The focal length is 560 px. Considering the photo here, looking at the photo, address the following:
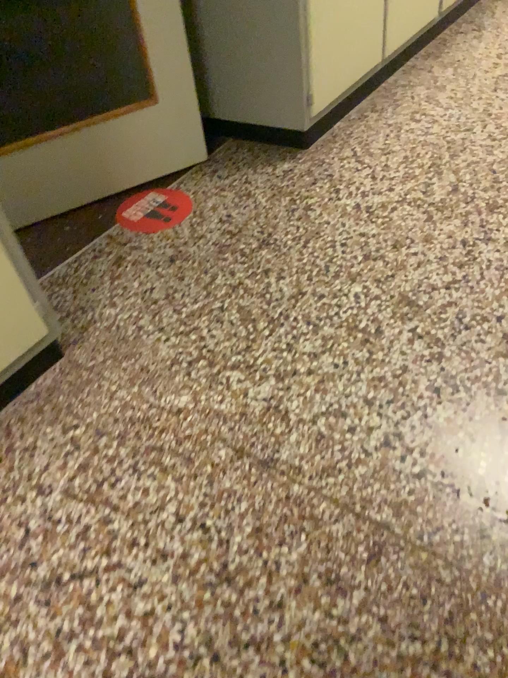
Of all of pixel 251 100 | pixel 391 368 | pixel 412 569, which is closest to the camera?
pixel 412 569

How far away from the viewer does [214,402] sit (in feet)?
4.85

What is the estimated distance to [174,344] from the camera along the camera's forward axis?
165 cm

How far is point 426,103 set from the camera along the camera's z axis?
256cm

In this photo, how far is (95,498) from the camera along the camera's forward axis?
1.31 metres

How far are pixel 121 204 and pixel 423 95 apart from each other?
150 centimetres

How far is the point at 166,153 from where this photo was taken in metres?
2.25

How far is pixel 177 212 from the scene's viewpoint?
2.13 metres

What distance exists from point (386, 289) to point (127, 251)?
0.91m

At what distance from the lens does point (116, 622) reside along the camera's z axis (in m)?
1.12

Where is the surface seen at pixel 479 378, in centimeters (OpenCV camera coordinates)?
(58, 12, 145)

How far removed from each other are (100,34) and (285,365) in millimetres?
1767

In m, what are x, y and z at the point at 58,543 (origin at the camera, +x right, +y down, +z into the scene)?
(-0.43, 0.47, 1.25)

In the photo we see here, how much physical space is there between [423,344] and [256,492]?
2.06 ft

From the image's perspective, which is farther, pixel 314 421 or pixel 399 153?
pixel 399 153

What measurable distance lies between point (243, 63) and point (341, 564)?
1.85 metres

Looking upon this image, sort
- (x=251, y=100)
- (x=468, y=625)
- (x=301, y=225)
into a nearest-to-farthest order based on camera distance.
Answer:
(x=468, y=625), (x=301, y=225), (x=251, y=100)

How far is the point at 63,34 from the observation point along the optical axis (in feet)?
8.26

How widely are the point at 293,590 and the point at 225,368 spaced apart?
625 mm

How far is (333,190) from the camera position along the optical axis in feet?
6.99

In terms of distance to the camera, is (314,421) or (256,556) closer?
(256,556)

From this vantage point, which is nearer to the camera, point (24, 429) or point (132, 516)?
point (132, 516)

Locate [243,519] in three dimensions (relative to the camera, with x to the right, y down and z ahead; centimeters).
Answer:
(-2, 41, 124)
